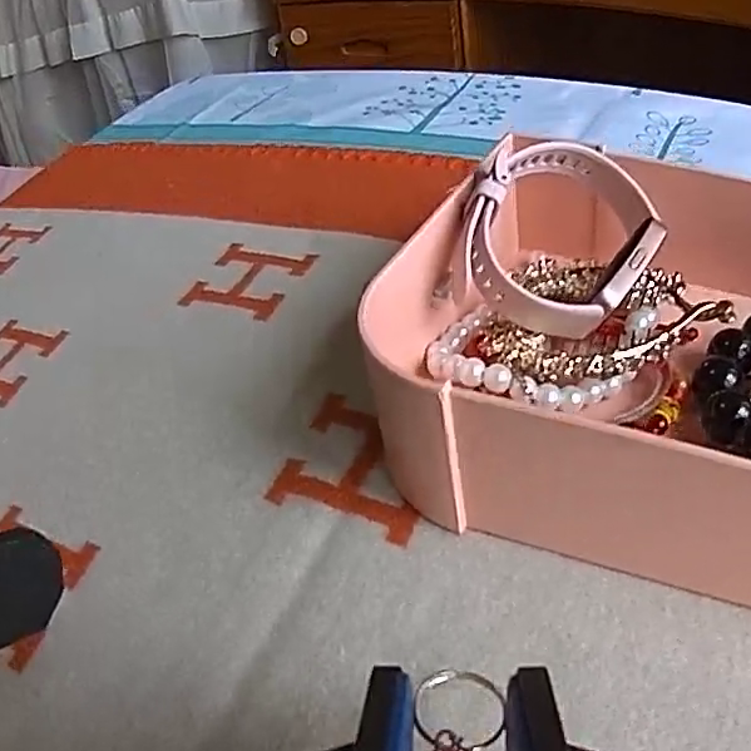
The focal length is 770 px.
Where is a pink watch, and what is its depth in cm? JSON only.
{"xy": [478, 273], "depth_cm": 21.1}
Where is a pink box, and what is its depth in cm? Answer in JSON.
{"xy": [652, 505], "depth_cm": 16.2}
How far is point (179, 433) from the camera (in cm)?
23.2
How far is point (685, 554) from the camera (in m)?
0.169
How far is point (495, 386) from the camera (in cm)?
20.7
